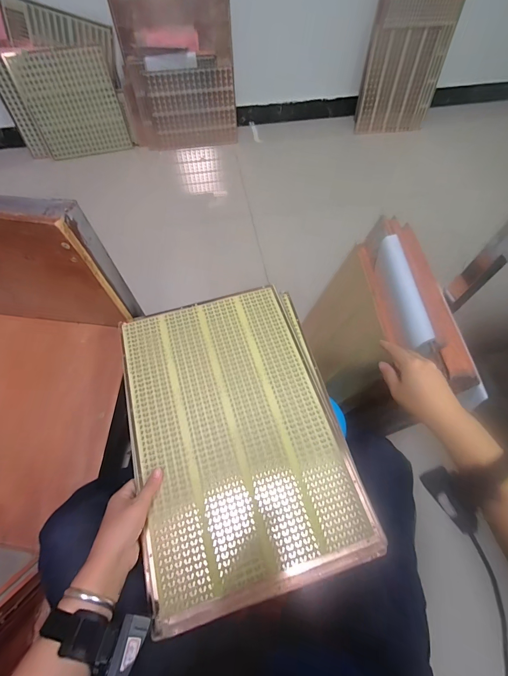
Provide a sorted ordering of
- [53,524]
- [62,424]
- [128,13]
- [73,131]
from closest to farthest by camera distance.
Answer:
[53,524]
[62,424]
[128,13]
[73,131]

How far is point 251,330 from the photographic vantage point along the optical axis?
21.81 inches

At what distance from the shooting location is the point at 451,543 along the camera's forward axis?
21.02 inches

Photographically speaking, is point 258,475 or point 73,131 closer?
point 258,475

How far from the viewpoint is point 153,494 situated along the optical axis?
16.80 inches

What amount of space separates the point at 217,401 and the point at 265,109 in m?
1.56

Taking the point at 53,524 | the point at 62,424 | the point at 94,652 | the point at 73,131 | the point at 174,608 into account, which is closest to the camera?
the point at 94,652

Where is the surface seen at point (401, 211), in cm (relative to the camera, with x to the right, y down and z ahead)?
(80.2, -69.0, 170.0)

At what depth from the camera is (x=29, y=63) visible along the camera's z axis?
120.4cm

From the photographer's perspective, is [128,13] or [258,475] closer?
[258,475]

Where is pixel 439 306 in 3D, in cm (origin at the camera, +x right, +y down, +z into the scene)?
(33.2, -5.6, 55.9)

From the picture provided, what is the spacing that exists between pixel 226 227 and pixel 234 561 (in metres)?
1.91

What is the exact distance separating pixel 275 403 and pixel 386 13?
64.01 inches

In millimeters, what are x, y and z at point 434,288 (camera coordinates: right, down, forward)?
(333, -91, 577)

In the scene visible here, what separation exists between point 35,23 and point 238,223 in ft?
3.94

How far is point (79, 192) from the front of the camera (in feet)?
5.04

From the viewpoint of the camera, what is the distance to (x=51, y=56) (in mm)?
1205

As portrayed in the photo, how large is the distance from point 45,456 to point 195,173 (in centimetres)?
149.4

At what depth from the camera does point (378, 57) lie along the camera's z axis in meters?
1.31

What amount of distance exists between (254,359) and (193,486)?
21.2cm

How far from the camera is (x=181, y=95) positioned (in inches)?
51.93

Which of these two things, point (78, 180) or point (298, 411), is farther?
point (78, 180)

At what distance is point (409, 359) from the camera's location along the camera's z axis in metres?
0.42
